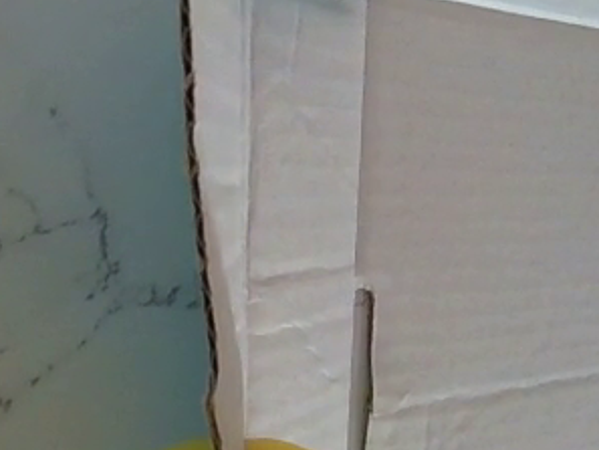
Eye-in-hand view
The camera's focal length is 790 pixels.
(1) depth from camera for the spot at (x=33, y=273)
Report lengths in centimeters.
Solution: 9 centimeters
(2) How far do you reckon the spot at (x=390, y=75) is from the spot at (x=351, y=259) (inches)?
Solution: 1 inch
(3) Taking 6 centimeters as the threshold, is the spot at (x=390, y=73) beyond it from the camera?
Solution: yes
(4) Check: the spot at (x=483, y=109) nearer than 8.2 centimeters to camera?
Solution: no
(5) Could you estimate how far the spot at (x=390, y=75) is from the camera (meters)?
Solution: 0.12 meters
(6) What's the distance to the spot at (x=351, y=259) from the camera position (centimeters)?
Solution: 12 centimeters
